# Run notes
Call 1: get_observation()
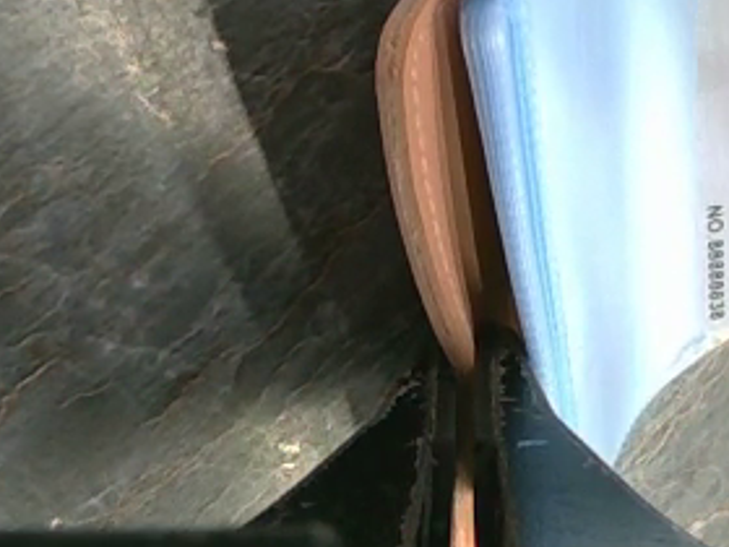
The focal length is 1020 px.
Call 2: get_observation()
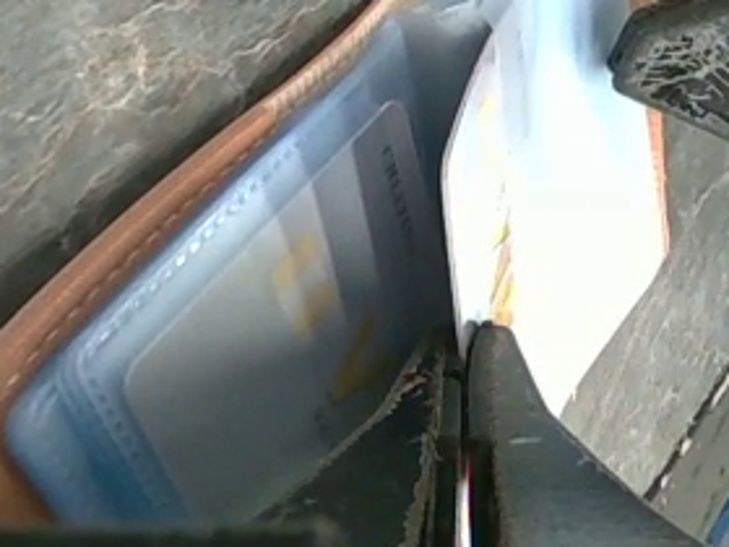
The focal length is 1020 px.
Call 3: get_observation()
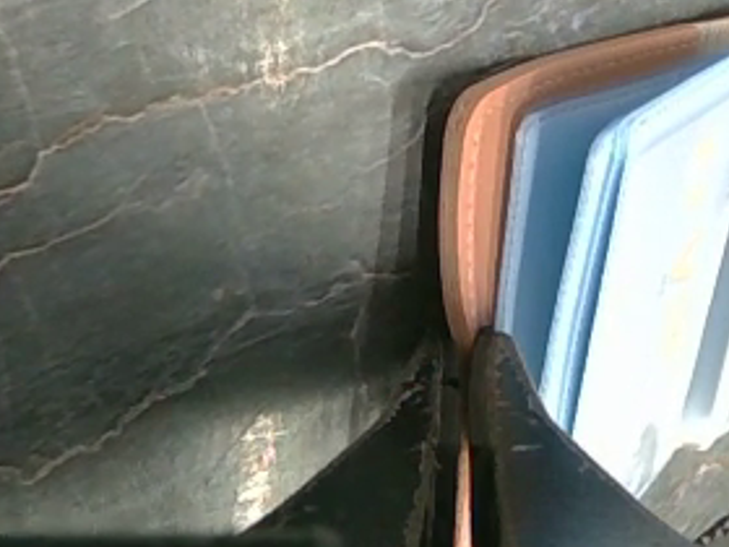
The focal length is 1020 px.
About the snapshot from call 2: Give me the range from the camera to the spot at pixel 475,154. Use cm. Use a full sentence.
The depth of the spot at pixel 475,154 is 15.0 cm.
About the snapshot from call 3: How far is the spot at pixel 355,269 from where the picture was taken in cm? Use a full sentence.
Along the camera's viewing axis, the spot at pixel 355,269 is 13.4 cm out.
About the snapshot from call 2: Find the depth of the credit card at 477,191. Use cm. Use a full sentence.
The estimated depth of the credit card at 477,191 from the camera is 15.3 cm.
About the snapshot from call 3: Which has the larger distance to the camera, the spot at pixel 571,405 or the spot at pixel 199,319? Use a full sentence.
Comparing the spot at pixel 199,319 and the spot at pixel 571,405, the more distant object is the spot at pixel 571,405.
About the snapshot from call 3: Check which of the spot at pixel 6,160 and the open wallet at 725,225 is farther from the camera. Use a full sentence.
Of the pair the spot at pixel 6,160 and the open wallet at 725,225, the one farther out is the open wallet at 725,225.
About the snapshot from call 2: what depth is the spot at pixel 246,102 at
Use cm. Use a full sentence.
The z-distance from the camera to the spot at pixel 246,102 is 12.4 cm.
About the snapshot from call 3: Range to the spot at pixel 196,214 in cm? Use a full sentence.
The spot at pixel 196,214 lies at roughly 11.3 cm from the camera.
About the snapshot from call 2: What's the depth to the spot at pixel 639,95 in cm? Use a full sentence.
The spot at pixel 639,95 is at a depth of 17.5 cm.
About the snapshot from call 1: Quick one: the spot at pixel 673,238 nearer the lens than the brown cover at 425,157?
No
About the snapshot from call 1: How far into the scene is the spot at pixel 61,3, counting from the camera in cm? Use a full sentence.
Seen from the camera, the spot at pixel 61,3 lies at a depth of 10.2 cm.
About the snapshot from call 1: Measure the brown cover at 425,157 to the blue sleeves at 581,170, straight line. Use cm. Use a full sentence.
A string stretched from the brown cover at 425,157 to the blue sleeves at 581,170 would measure 2.7 cm.
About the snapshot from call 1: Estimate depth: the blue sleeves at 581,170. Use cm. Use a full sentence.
The distance between the camera and the blue sleeves at 581,170 comes out to 13.3 cm.
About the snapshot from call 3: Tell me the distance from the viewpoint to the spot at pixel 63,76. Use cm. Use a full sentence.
The spot at pixel 63,76 is at a depth of 9.6 cm.
